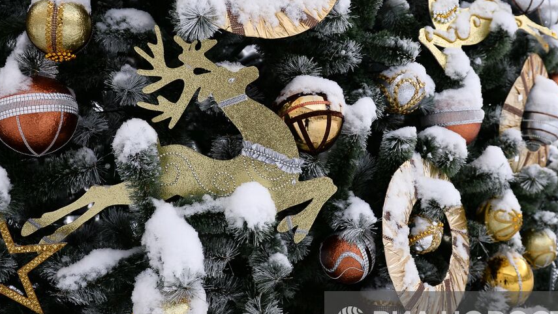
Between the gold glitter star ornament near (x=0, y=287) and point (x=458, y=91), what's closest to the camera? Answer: the gold glitter star ornament near (x=0, y=287)
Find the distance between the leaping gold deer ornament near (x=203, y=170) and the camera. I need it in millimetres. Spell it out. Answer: one thousand one hundred twenty-seven millimetres
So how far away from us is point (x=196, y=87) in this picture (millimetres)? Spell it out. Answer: one thousand one hundred forty-two millimetres
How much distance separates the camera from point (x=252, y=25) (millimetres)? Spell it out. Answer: one thousand one hundred four millimetres
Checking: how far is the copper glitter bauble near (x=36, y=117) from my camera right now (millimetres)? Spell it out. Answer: one thousand twenty-eight millimetres
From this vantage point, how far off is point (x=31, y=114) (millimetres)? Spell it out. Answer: one thousand twenty-three millimetres
